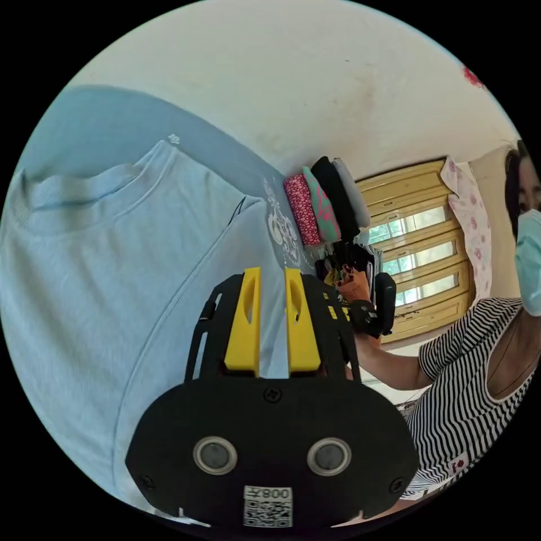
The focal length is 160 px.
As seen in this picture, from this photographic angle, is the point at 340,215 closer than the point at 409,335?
Yes

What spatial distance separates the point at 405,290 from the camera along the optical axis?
140.8 cm

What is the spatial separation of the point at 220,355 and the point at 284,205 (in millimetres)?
686

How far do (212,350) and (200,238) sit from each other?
0.193 metres

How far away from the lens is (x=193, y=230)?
20.9cm

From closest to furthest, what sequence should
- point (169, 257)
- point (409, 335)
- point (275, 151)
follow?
1. point (169, 257)
2. point (275, 151)
3. point (409, 335)

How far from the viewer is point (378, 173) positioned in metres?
1.148

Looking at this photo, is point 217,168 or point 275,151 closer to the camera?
point 217,168

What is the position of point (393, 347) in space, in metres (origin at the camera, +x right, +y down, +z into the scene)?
(1.618, 0.966, 1.631)

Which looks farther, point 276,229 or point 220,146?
point 276,229

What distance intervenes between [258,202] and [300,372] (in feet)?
1.317

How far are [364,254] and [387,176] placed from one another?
961 mm

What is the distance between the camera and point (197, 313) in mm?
184

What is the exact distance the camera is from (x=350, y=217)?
63.1 cm

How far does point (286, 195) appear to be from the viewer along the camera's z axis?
0.717 meters

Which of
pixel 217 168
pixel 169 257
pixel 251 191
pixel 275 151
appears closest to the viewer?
pixel 169 257

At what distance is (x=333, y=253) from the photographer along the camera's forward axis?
3.407ft

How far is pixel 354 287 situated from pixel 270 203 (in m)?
0.439

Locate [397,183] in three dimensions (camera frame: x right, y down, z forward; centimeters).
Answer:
(117.6, -88.2, 106.0)

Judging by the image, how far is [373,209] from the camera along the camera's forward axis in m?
1.255

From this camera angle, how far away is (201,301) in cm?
19.4

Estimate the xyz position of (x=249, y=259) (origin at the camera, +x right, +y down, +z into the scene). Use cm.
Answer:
(-4.7, -3.3, 30.9)

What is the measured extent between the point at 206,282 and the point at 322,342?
181 millimetres
